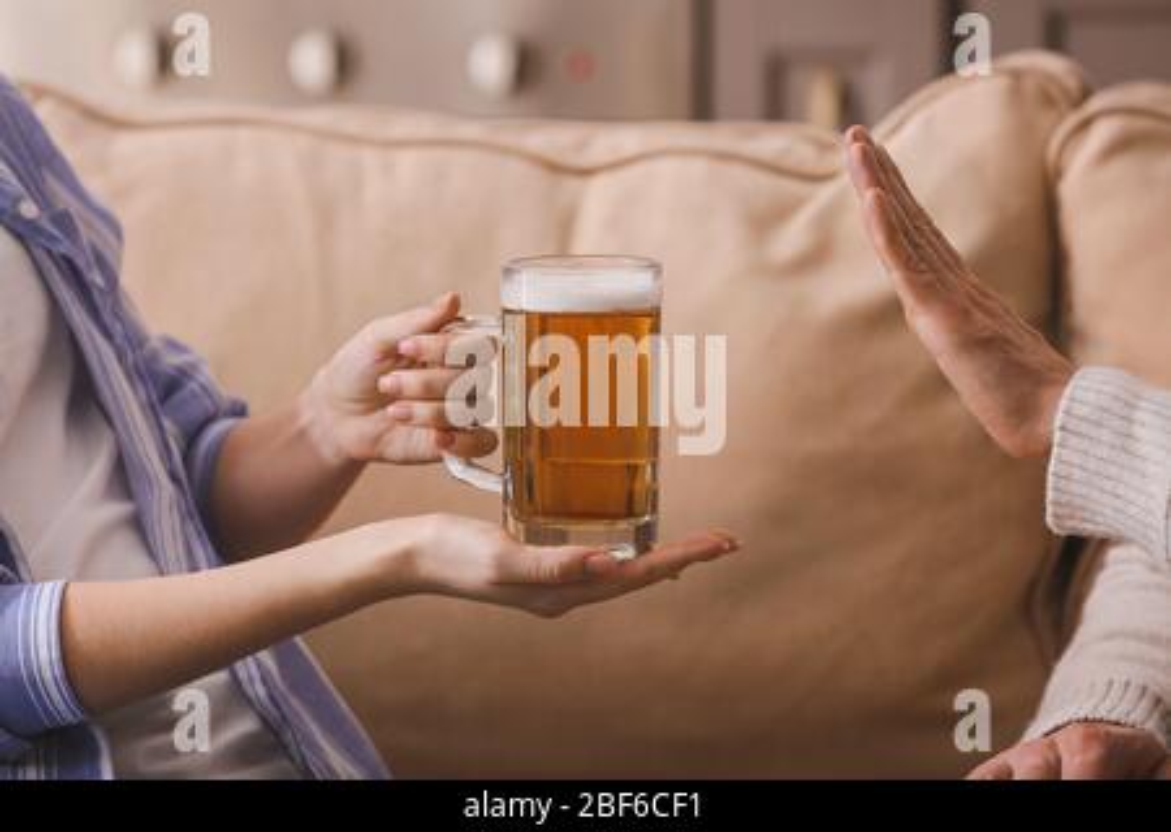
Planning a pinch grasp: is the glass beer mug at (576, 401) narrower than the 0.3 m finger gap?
yes
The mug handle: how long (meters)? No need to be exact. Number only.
0.1
